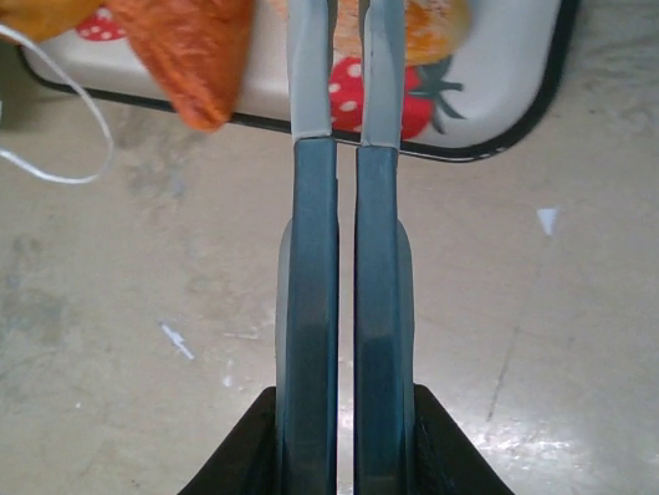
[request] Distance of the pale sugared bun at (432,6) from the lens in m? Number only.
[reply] 0.213
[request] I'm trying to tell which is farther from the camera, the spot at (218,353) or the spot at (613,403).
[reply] spot at (218,353)
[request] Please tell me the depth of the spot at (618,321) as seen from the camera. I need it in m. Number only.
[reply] 0.231
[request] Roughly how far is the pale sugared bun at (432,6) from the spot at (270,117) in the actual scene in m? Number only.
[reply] 0.109
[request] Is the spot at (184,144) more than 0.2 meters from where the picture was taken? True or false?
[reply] true
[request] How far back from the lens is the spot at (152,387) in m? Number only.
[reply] 0.342
